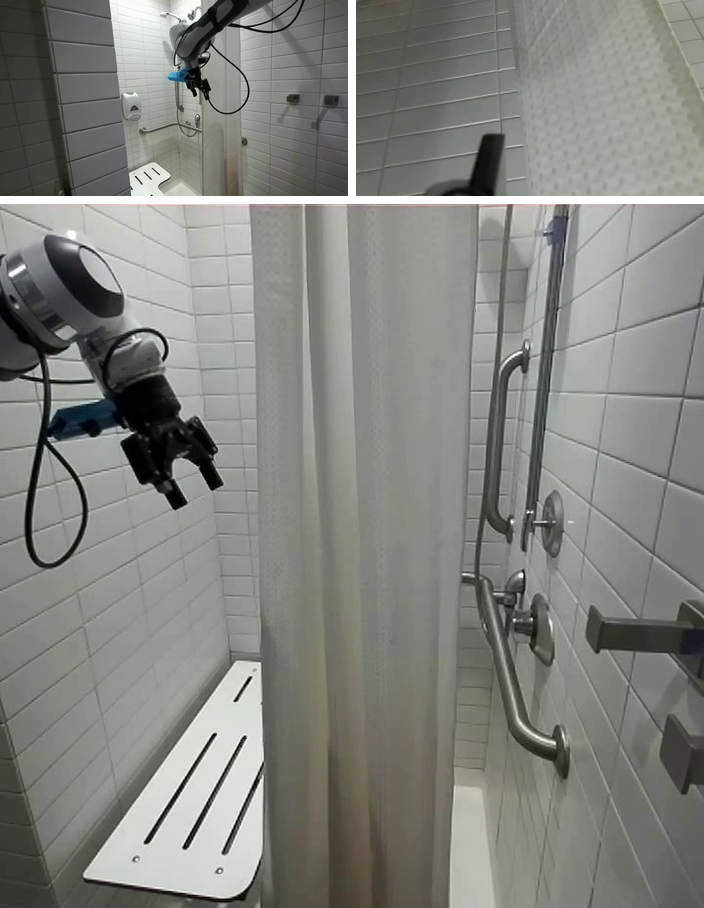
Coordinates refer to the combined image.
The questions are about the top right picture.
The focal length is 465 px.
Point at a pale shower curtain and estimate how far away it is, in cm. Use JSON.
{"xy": [624, 127], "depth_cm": 27.2}
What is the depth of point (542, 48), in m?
0.346
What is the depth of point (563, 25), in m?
0.351
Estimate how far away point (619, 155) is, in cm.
26.2
